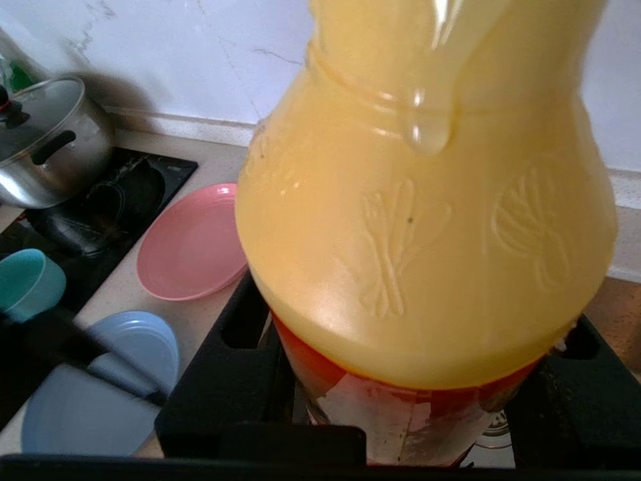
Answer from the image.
[request] For this image, determine the depth of the teal bowl @ 19,284.
A: 96.0 centimetres
B: 140.8 centimetres
C: 65.4 centimetres
D: 44.6 centimetres
[reply] C
[request] whats closer to the camera the spot at pixel 166,31 or the spot at pixel 127,168
A: the spot at pixel 166,31
B: the spot at pixel 127,168
[reply] A
[request] the spot at pixel 161,159 vs the spot at pixel 146,258, which is further away
A: the spot at pixel 146,258
B: the spot at pixel 161,159
[reply] B
[request] Less than 110 centimetres from the camera: is that where the spot at pixel 113,450 is?
A: No
B: Yes
[reply] B
[request] Work out how far the teal bowl @ 19,284 is from the spot at pixel 127,168.
A: 17.8 centimetres
B: 42.7 centimetres
C: 27.5 centimetres
[reply] C
[request] Could you estimate how far the spot at pixel 133,407 is from the camera?
A: 205.4 centimetres
B: 413.2 centimetres
C: 102.1 centimetres
D: 50.8 centimetres
[reply] D
[request] Please report the distance between the lens and the spot at pixel 57,207.
A: 10.5 centimetres
B: 82.2 centimetres
C: 41.4 centimetres
D: 20.9 centimetres
[reply] B
